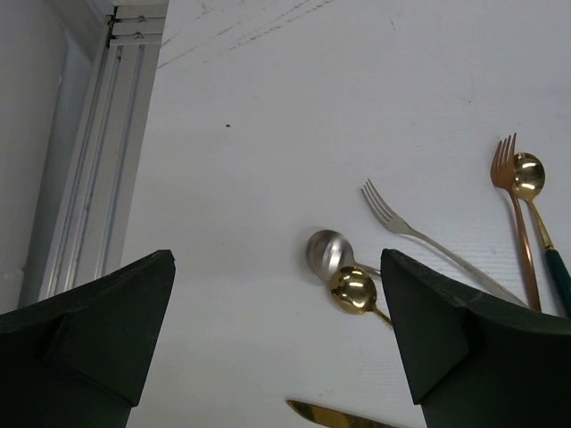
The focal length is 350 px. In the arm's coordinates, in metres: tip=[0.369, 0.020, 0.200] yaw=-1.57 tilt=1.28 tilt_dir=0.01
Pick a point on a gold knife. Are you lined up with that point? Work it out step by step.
Gold knife: at (319, 415)
Spot straight below the gripper: (290, 313)
Offset right in the image ≈ 0.024 m
Offset up in the image ≈ -0.084 m
Image right, in the arm's axes = (cos(yaw), sin(yaw)) = (cos(-1.57), sin(-1.57)) = (0.001, -1.000)
Image up, in the arm's axes = (-sin(yaw), cos(yaw)) = (1.000, 0.001)
Move = offset right · image right + offset up · image up = 0.024 · (0.001, -1.000) + (-0.084) · (1.000, 0.001) = (-0.084, -0.024) m
New position = tip + move = (0.369, 0.020) + (-0.084, -0.024) = (0.285, -0.004) m
Length of the move = √((-0.084)² + (-0.024)²) = 0.087 m
Lined up (within 0.02 m)? 0.087 ≥ 0.02, so no
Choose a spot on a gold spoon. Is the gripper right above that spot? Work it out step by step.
Gold spoon: at (353, 290)
Spot straight below the gripper: (290, 313)
Offset right in the image ≈ 0.056 m
Offset up in the image ≈ 0.017 m
Image right, in the arm's axes = (cos(yaw), sin(yaw)) = (cos(-1.57), sin(-1.57)) = (0.001, -1.000)
Image up, in the arm's axes = (-sin(yaw), cos(yaw)) = (1.000, 0.001)
Move = offset right · image right + offset up · image up = 0.056 · (0.001, -1.000) + 0.017 · (1.000, 0.001) = (0.017, -0.056) m
New position = tip + move = (0.369, 0.020) + (0.017, -0.056) = (0.386, -0.036) m
Length of the move = √(0.017² + (-0.056)²) = 0.059 m
Lined up (within 0.02 m)? 0.059 ≥ 0.02, so no
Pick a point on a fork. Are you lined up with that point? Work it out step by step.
Fork: at (385, 216)
Spot straight below the gripper: (290, 313)
Offset right in the image ≈ 0.096 m
Offset up in the image ≈ 0.093 m
Image right, in the arm's axes = (cos(yaw), sin(yaw)) = (cos(-1.57), sin(-1.57)) = (0.001, -1.000)
Image up, in the arm's axes = (-sin(yaw), cos(yaw)) = (1.000, 0.001)
Move = offset right · image right + offset up · image up = 0.096 · (0.001, -1.000) + 0.093 · (1.000, 0.001) = (0.093, -0.096) m
New position = tip + move = (0.369, 0.020) + (0.093, -0.096) = (0.462, -0.076) m
Length of the move = √(0.093² + (-0.096)²) = 0.134 m
Lined up (within 0.02 m)? 0.134 ≥ 0.02, so no
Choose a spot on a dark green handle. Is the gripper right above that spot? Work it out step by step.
Dark green handle: at (556, 265)
Spot straight below the gripper: (290, 313)
Offset right in the image ≈ 0.249 m
Offset up in the image ≈ 0.040 m
Image right, in the arm's axes = (cos(yaw), sin(yaw)) = (cos(-1.57), sin(-1.57)) = (0.001, -1.000)
Image up, in the arm's axes = (-sin(yaw), cos(yaw)) = (1.000, 0.001)
Move = offset right · image right + offset up · image up = 0.249 · (0.001, -1.000) + 0.040 · (1.000, 0.001) = (0.040, -0.249) m
New position = tip + move = (0.369, 0.020) + (0.040, -0.249) = (0.409, -0.229) m
Length of the move = √(0.040² + (-0.249)²) = 0.252 m
Lined up (within 0.02 m)? 0.252 ≥ 0.02, so no
